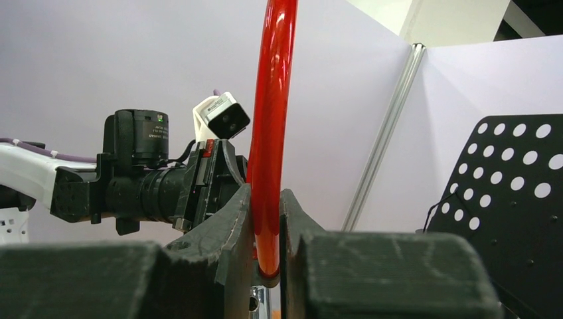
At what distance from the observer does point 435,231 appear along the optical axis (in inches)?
22.22

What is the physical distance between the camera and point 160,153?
31.3cm

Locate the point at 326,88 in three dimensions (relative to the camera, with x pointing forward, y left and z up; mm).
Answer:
(836, -140, 204)

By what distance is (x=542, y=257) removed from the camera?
36.0 cm

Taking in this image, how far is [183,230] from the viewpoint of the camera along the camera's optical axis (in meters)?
0.243

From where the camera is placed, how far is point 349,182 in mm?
954

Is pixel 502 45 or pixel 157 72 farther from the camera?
pixel 502 45

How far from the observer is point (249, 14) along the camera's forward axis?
70.5cm

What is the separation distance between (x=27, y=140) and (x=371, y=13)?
4.208 feet

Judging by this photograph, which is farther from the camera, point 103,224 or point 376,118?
point 376,118

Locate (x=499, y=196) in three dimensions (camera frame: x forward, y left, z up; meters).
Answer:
(0.455, -0.357, -0.062)

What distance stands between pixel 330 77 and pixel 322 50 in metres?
0.078

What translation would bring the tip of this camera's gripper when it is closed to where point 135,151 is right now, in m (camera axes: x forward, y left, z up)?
(0.150, 0.145, 0.025)

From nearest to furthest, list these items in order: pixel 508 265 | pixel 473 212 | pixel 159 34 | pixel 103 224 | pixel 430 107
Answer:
pixel 508 265 → pixel 473 212 → pixel 159 34 → pixel 103 224 → pixel 430 107

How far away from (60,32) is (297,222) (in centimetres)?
70.6

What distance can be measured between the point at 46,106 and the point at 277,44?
68.4 centimetres

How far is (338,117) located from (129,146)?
0.682 metres

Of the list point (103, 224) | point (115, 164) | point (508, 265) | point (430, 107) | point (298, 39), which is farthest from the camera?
point (430, 107)

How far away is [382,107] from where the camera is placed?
93.7 centimetres

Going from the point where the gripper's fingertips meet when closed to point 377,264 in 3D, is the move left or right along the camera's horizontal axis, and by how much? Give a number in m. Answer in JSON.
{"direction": "right", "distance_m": 0.017}

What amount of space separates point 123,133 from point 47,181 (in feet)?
0.440

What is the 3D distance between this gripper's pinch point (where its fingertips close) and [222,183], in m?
0.130

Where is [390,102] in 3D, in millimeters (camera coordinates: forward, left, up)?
(945, -373, 183)

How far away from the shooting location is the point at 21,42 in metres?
0.547

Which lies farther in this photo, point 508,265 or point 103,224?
point 103,224

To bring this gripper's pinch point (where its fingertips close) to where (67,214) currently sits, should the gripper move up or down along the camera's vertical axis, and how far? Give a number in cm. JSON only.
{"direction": "down", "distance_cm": 4.6}

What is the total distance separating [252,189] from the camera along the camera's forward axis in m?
0.114
